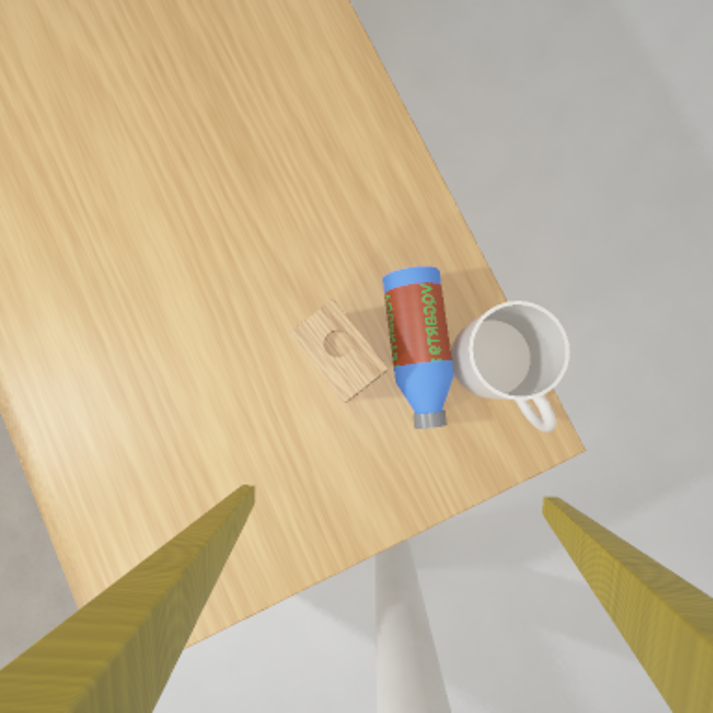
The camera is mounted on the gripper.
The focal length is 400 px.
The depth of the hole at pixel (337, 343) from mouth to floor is 0.006 metres.
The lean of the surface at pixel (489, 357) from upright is 90 degrees.
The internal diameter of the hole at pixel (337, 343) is 0.023 metres.
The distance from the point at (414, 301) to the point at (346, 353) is 0.077 metres.
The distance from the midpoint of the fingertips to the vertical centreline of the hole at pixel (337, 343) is 0.083 metres.
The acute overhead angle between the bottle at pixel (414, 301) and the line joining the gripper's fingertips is 81 degrees.
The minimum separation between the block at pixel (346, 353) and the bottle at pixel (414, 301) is 0.007 metres.
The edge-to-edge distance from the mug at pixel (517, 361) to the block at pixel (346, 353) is 0.066 metres.
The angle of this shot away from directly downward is 5 degrees.
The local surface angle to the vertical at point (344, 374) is 90 degrees.
